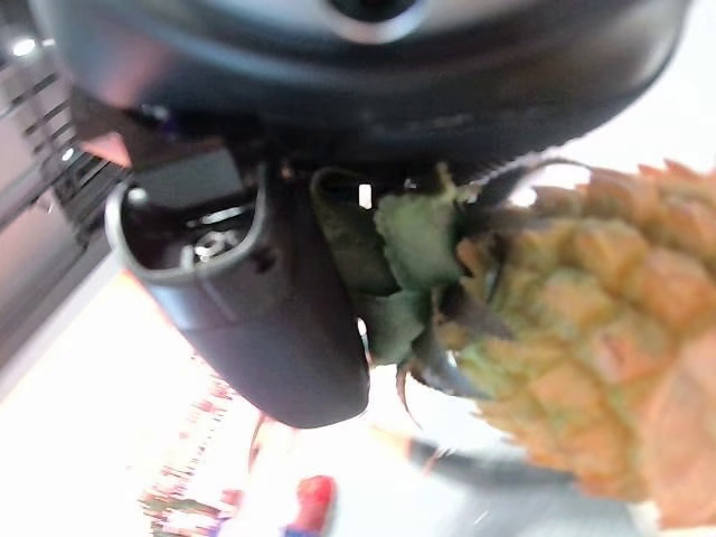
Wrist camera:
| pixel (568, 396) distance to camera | 8 cm |
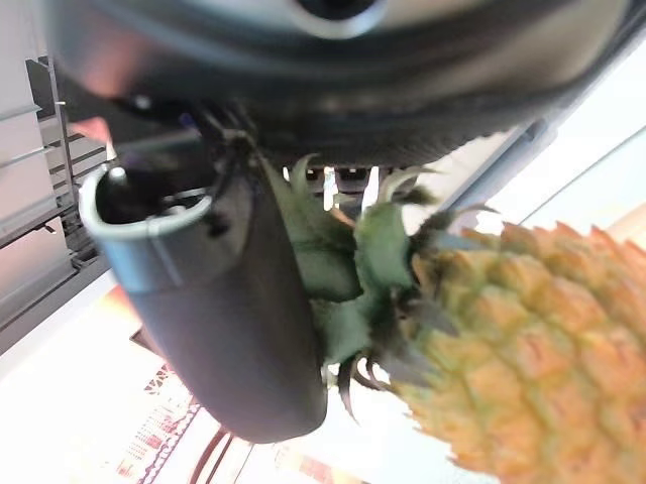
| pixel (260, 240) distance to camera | 6 cm |
